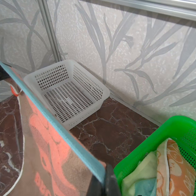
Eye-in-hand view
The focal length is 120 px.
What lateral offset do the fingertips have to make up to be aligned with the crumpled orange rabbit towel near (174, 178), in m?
right by 0.193
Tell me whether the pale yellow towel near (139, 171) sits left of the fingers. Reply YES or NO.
NO
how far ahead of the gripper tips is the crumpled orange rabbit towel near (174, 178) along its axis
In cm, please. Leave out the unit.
12.3
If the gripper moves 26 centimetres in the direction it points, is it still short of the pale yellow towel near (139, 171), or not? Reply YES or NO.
NO
